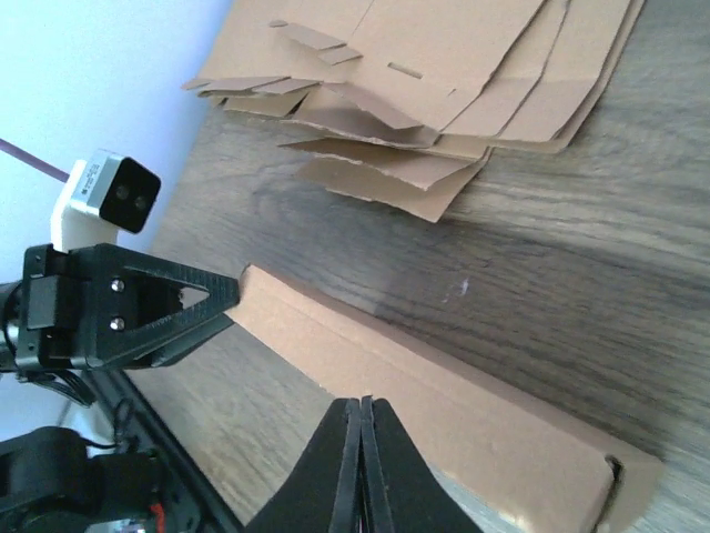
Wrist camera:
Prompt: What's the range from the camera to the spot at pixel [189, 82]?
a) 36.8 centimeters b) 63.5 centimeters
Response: b)

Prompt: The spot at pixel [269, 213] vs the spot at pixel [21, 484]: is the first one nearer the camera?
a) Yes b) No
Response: b)

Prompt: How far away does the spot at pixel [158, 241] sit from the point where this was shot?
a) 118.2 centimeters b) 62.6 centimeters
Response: b)

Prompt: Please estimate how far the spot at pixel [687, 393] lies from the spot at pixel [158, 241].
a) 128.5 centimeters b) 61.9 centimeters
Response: b)

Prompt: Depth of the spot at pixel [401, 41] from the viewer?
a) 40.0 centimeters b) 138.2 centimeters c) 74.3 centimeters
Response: a)

